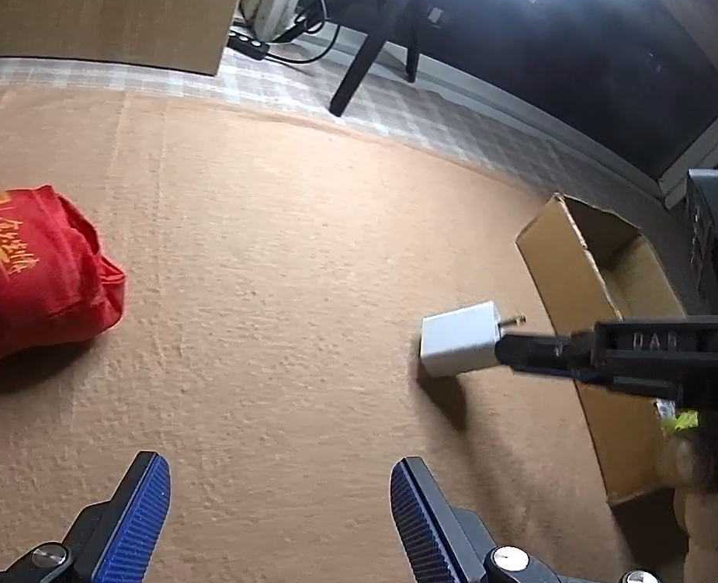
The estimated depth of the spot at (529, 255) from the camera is 42.8 cm.
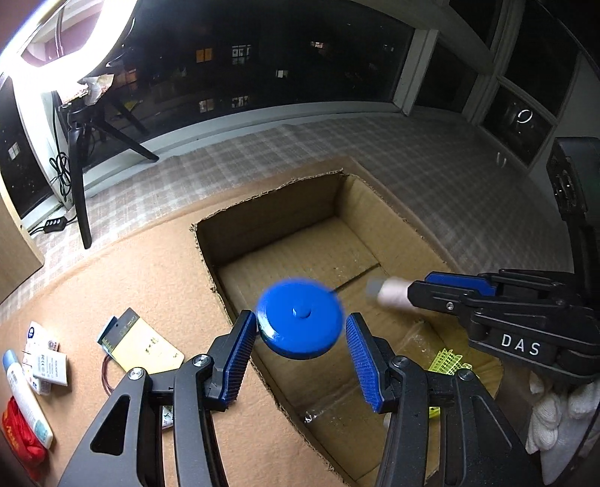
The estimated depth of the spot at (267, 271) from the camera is 22.6 cm.
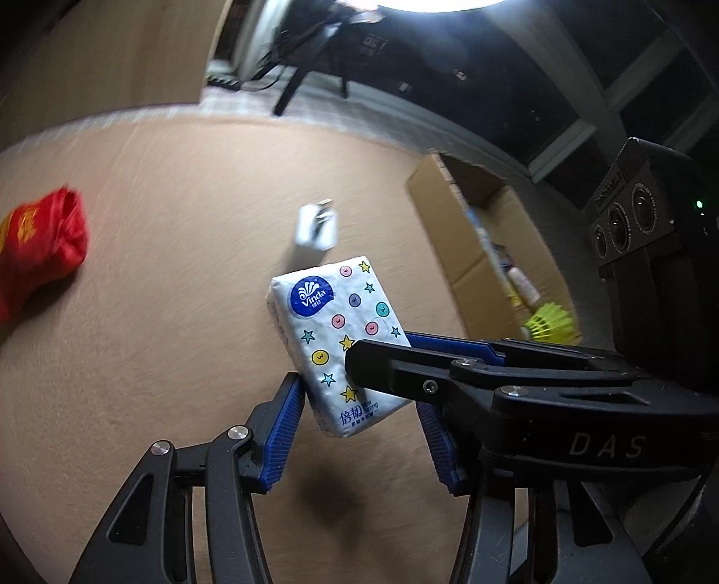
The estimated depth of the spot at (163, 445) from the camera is 6.1 cm.
